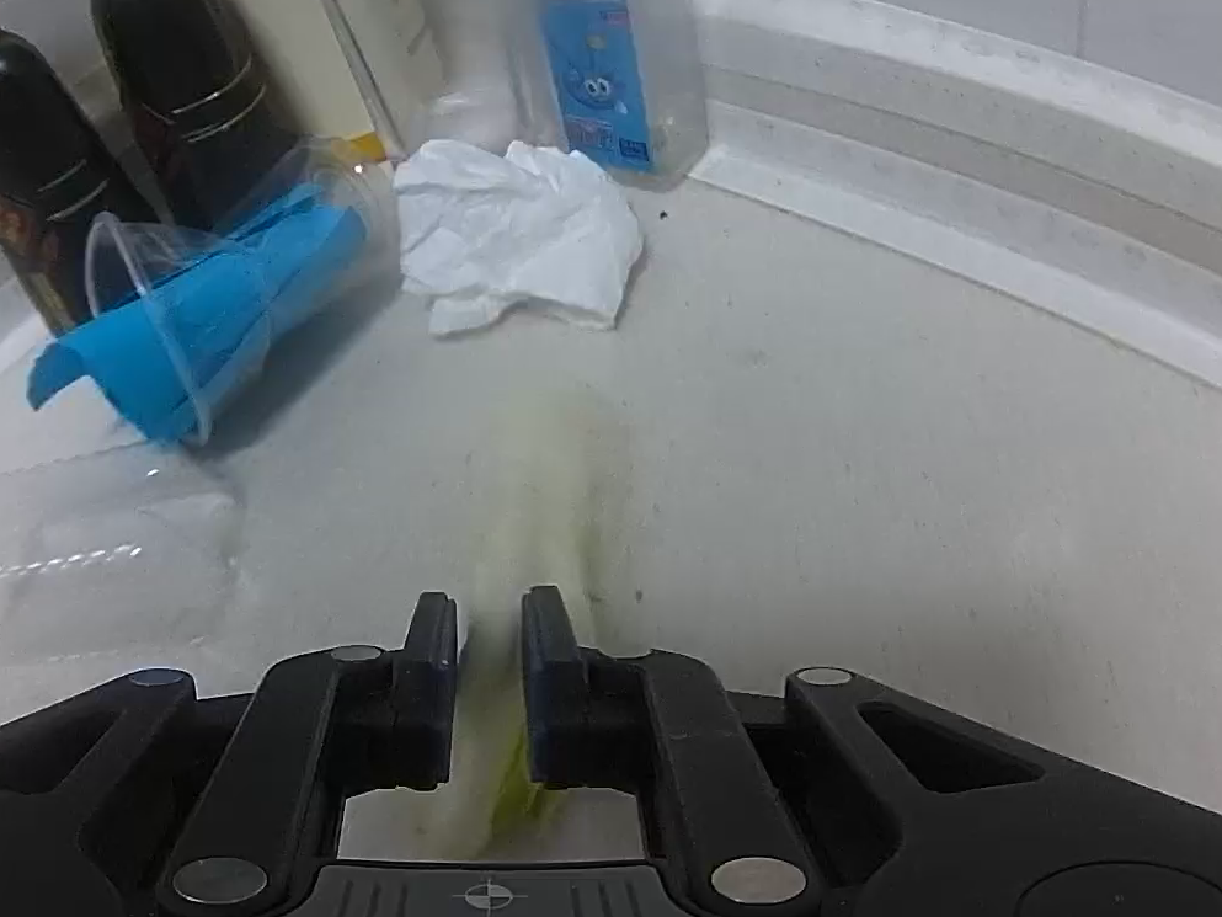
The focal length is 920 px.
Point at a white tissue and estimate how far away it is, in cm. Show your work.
Pixel: (539, 227)
Edge pixels: (401, 239), (639, 228)
Size in the image = sqrt((639 - 401)^2 + (239 - 228)^2) = 238 px
Real size: about 6.4 cm
Distance from the camera = focal length * real size / size in the image = 920 * 6.4 / 238 = 24.7 cm
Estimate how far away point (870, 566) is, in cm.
17.5
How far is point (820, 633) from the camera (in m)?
0.17
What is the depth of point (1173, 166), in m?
0.17
